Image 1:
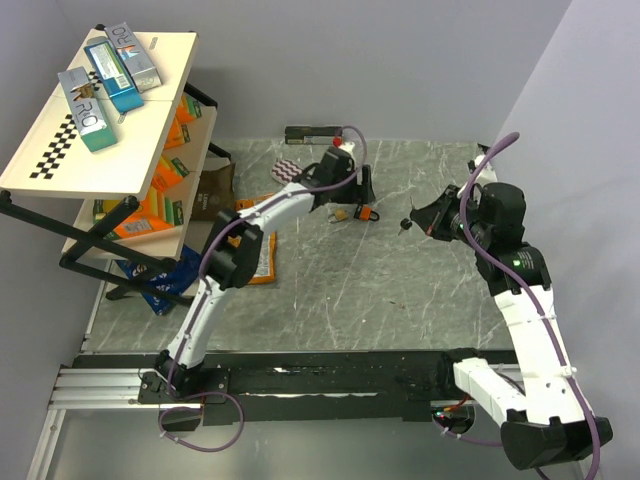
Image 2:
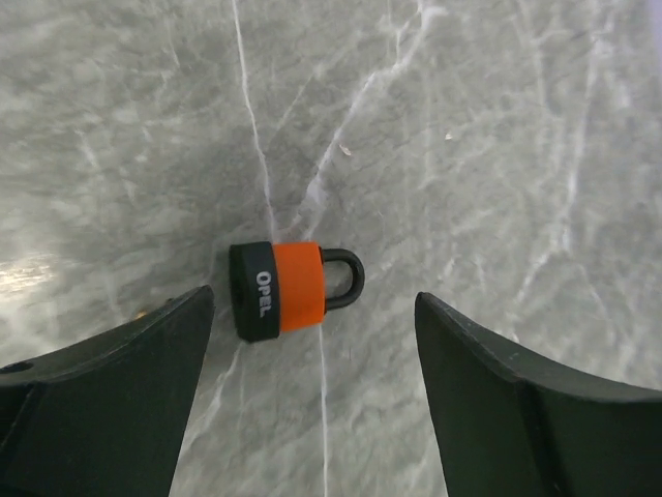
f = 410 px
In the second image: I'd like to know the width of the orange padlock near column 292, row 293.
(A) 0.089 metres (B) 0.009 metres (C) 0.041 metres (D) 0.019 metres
C
